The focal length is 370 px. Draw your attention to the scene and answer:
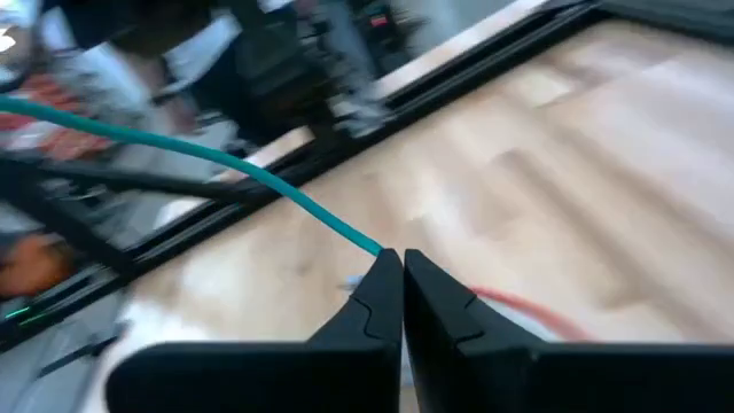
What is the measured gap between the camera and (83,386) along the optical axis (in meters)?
0.428

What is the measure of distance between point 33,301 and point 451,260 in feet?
2.258

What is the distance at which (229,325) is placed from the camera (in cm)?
38.2

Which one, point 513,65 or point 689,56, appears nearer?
point 689,56

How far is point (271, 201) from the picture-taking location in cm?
51.4

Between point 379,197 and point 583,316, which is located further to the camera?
point 379,197

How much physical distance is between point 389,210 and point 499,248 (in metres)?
0.129

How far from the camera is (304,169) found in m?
0.500

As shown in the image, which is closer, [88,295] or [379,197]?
[379,197]

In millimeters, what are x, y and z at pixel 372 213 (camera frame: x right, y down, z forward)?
(7, 11, 399)

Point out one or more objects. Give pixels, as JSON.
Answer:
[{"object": "green cord", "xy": [232, 162]}]

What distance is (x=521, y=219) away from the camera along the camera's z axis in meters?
0.303

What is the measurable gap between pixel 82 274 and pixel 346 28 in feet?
5.545

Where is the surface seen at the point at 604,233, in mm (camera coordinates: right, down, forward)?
(170, 21, 262)

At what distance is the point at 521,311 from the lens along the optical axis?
0.252 metres

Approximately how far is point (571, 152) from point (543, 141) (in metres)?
0.032

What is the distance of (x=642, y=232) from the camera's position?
0.250m

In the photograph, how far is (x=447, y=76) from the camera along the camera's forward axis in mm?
499
